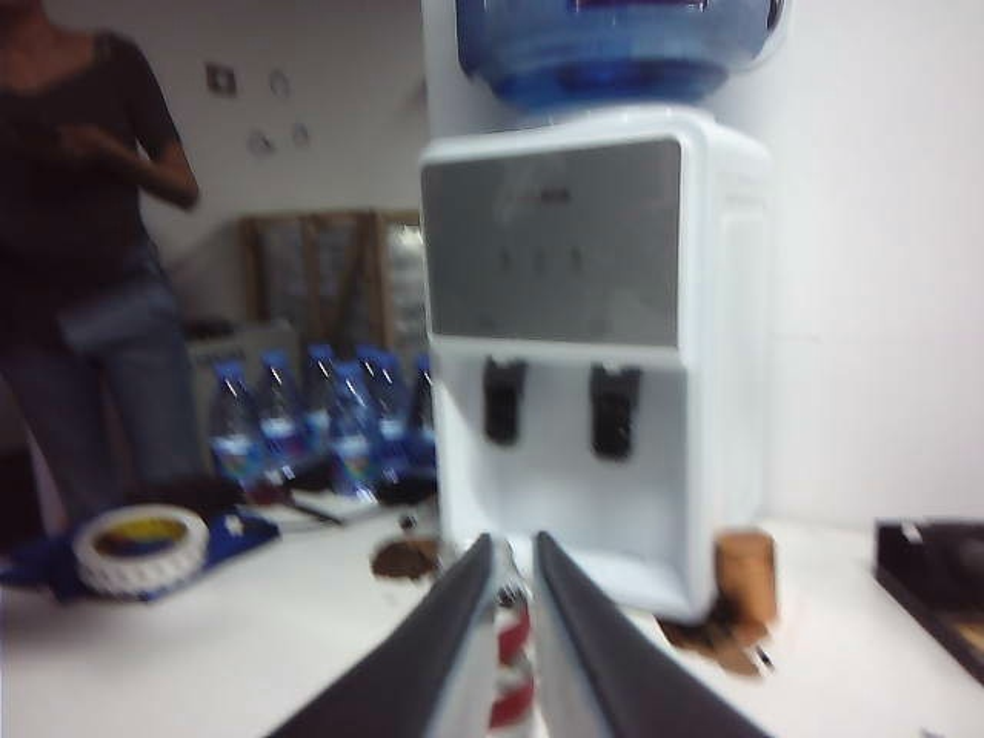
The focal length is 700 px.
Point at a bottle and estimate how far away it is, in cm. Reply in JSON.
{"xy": [237, 449], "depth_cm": 91.0}
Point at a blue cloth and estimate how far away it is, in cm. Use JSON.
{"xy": [42, 561], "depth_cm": 71.6}
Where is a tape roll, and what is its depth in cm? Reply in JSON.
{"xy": [134, 552], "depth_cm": 69.1}
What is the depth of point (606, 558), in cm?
65.5
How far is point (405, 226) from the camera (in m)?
2.367
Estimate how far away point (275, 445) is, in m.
0.965
